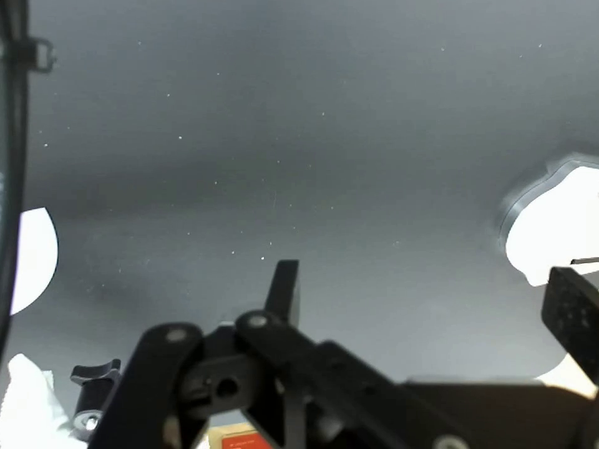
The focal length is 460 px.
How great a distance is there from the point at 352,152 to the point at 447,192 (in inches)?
5.43

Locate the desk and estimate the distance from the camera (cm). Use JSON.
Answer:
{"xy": [405, 188], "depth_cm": 53.8}

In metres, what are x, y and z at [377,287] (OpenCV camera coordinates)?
(0.107, 0.086, 0.622)

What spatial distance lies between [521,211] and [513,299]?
7.15 inches

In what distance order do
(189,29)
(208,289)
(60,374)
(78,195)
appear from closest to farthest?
(189,29) → (78,195) → (208,289) → (60,374)

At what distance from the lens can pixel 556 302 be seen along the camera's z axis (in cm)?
14.6

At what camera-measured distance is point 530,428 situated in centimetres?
8.1

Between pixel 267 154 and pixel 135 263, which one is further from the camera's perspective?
pixel 135 263

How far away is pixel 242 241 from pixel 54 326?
0.25 metres

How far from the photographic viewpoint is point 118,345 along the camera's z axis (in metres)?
0.61

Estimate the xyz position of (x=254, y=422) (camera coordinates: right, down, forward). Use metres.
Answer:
(-0.011, 0.048, 0.113)

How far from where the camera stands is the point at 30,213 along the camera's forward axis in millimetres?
490

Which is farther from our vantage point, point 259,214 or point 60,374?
point 60,374

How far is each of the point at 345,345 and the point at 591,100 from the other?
0.46 m

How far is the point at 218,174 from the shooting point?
0.49 metres

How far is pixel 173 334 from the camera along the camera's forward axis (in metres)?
0.11

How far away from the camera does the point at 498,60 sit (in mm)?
467

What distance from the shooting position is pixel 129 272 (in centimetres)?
54.9
